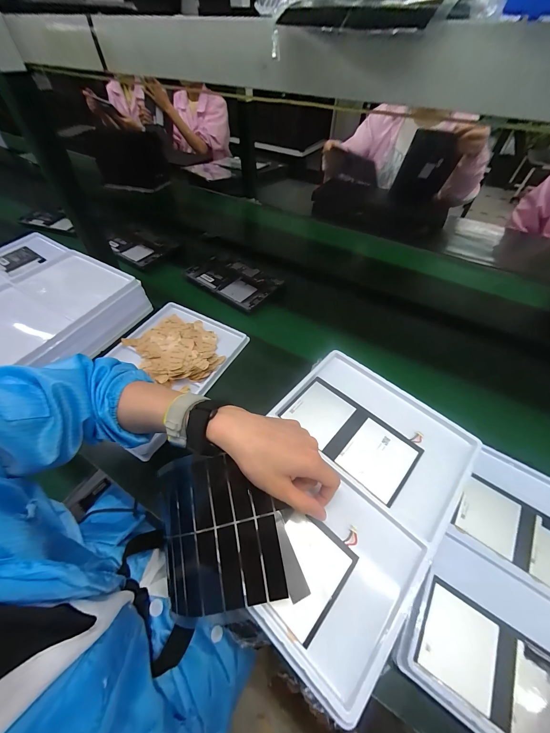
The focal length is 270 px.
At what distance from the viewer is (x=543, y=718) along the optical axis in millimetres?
284

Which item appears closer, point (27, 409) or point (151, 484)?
point (27, 409)

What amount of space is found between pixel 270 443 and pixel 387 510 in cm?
16.7

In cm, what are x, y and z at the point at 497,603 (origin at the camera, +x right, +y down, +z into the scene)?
(27.6, 29.4, 33.2)

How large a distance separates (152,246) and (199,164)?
2.932 feet

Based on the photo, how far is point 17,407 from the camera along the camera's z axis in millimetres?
272

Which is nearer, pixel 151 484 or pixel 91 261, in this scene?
pixel 151 484

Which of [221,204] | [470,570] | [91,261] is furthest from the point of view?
[221,204]

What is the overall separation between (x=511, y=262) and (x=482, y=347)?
82.2 cm

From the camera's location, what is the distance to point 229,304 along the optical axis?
0.703m

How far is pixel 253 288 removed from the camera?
72.8 cm

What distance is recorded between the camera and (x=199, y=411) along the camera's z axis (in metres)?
0.276

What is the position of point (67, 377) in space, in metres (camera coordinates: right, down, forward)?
(-0.238, 0.013, 0.308)

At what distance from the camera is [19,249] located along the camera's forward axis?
776mm

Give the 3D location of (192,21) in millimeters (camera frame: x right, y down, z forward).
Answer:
(-96, -400, 311)

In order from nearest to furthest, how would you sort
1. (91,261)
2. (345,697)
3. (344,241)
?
(345,697) < (91,261) < (344,241)

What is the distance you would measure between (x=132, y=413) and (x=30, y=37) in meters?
0.879

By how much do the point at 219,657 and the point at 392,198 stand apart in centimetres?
134.8

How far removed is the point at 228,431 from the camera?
0.875 ft

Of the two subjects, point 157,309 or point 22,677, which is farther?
point 157,309

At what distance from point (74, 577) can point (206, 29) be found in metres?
0.587

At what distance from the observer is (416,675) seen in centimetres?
29.6

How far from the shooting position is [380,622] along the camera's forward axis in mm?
259
